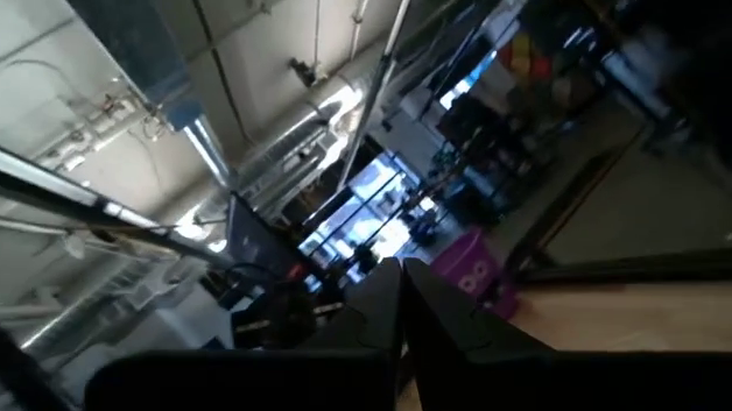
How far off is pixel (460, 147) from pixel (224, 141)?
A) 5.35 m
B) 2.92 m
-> B
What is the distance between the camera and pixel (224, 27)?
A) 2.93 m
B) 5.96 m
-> A
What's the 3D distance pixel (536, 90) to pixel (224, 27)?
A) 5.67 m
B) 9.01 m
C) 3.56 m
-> C
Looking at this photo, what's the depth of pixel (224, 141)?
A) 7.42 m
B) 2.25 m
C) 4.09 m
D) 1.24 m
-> C
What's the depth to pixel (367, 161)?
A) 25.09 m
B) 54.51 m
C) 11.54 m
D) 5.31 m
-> D
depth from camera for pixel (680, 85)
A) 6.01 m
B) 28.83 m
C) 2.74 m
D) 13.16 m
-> C
